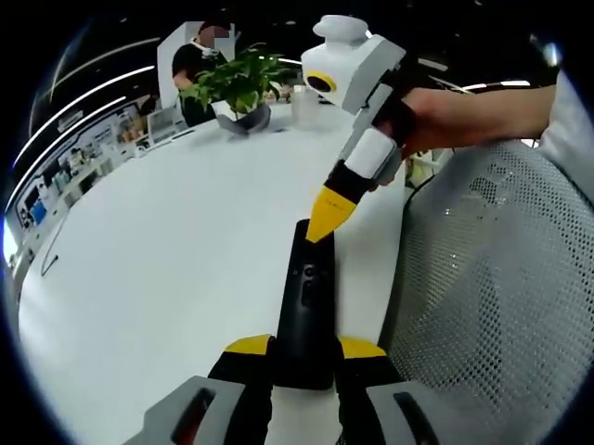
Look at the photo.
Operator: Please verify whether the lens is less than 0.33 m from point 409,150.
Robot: yep
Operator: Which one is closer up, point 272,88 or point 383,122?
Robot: point 383,122
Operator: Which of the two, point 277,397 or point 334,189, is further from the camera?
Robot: point 334,189
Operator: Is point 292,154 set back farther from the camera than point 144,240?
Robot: yep
